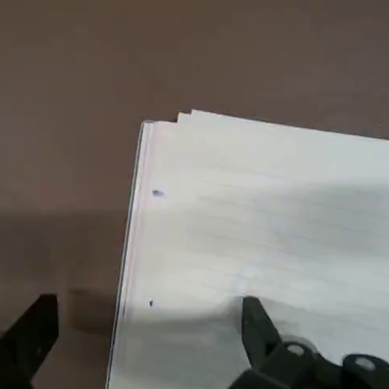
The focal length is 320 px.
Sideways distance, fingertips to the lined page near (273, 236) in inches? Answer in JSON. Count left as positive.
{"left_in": -2.2}
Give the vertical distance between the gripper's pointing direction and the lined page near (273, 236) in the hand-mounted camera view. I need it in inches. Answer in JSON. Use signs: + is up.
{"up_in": 1.4}
